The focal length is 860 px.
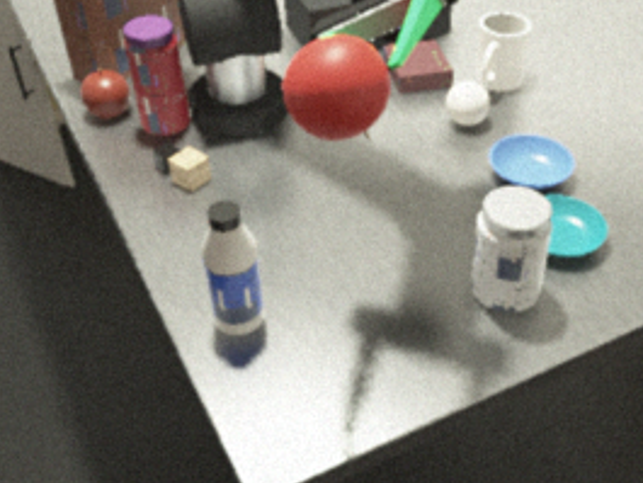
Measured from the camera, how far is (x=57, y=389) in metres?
1.902

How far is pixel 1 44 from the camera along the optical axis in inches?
85.83

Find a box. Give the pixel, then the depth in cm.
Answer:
(420, 69), 118.5 cm

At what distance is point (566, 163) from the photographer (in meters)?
1.032

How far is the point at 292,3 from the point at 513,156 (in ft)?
1.404

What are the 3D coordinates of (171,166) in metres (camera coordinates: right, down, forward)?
(-0.176, -0.089, 1.043)

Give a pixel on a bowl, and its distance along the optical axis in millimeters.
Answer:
(573,226), 965 millimeters

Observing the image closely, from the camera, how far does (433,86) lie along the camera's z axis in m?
1.192

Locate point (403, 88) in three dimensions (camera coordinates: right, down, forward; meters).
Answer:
(0.114, -0.211, 1.185)

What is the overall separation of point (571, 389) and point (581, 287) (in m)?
1.004

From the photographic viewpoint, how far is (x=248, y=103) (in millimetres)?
1118

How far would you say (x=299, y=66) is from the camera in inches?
23.82

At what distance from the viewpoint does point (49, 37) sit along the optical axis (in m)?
1.326

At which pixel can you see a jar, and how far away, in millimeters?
(156, 76), 1064 millimeters

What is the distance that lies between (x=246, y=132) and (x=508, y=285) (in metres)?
0.430

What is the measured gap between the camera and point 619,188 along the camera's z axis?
1.021 meters
